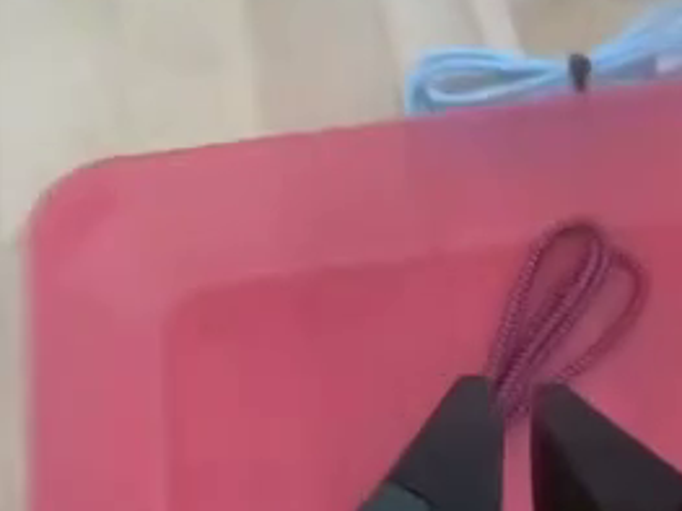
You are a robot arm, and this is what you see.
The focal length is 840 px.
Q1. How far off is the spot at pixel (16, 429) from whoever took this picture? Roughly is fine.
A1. 27 cm

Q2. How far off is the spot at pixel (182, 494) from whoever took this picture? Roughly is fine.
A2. 25 cm

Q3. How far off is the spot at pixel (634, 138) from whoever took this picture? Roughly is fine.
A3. 24 cm

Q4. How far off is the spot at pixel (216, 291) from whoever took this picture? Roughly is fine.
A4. 28 cm

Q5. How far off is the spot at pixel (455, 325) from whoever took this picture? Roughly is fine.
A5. 26 cm

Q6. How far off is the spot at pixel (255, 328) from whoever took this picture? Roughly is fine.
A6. 27 cm

